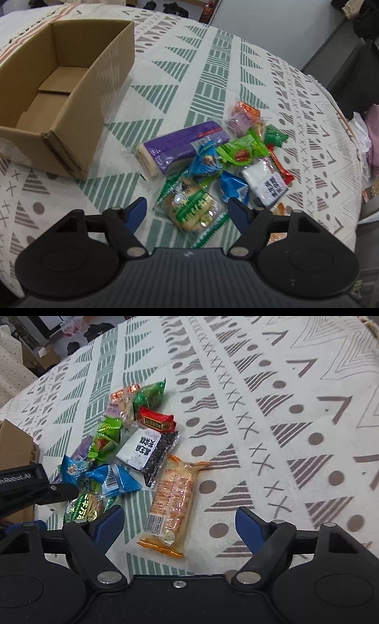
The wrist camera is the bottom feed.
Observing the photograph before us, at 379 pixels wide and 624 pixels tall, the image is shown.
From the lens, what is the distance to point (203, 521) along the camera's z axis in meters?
0.218

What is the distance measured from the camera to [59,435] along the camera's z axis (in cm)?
38.7

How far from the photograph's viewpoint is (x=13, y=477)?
13.1cm

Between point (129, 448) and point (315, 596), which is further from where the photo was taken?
point (129, 448)

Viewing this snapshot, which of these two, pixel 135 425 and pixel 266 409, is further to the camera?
pixel 135 425

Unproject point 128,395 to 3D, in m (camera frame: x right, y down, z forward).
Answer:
(-0.084, -0.103, 0.308)

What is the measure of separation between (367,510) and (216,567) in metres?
0.142

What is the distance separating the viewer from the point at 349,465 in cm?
18.3

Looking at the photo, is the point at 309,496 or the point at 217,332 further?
the point at 217,332

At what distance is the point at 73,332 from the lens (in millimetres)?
1969

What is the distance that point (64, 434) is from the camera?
1.252ft

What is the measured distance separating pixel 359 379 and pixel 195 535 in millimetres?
252

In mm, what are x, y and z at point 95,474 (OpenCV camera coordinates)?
(-109, 6, 260)

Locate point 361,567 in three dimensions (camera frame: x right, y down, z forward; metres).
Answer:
(0.052, 0.031, 0.053)

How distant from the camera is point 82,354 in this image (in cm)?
55.2

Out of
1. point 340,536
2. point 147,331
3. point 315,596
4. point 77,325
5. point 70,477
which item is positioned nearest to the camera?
point 315,596

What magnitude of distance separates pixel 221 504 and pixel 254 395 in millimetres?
136

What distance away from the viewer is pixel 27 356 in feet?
5.544

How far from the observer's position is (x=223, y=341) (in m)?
0.340

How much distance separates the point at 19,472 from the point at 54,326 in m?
3.457

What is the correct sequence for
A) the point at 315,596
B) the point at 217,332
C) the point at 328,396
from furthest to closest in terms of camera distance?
the point at 217,332
the point at 328,396
the point at 315,596

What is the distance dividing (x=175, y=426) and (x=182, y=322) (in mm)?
301

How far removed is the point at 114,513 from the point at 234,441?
0.162m
